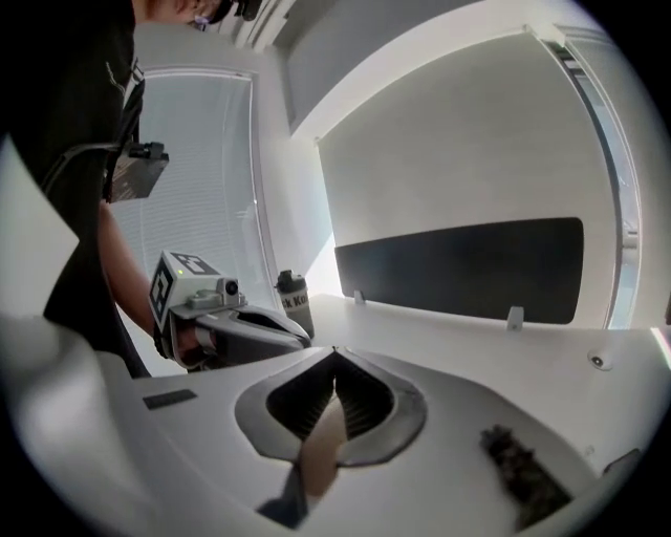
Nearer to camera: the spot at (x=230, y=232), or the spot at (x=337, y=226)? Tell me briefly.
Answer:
The spot at (x=230, y=232), it seems.
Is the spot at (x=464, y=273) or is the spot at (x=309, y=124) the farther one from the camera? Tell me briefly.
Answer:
I'd go with the spot at (x=309, y=124).
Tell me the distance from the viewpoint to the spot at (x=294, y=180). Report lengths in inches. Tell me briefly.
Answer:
Depth: 32.9 inches.
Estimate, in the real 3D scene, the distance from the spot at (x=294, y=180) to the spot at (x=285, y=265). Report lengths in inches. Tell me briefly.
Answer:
Estimated: 19.6 inches.
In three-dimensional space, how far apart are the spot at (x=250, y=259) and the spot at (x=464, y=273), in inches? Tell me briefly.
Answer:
Around 33.7 inches.
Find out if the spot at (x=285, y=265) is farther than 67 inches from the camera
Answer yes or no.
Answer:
no
